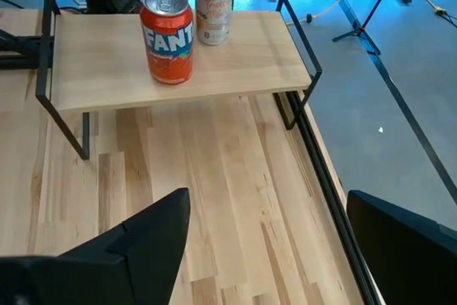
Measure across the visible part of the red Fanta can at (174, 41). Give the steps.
Actual size: about 6.1 cm
Endpoints: (145, 41), (192, 41)
Size in pixels = 192 - 145 = 47 px
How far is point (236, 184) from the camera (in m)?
0.523
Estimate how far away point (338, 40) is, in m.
2.188
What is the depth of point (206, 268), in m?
0.444
